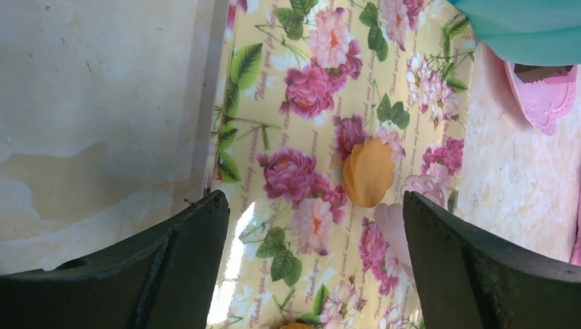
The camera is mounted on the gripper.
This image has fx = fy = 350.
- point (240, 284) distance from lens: 175 mm
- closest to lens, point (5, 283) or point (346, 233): point (5, 283)
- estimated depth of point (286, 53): 179 mm
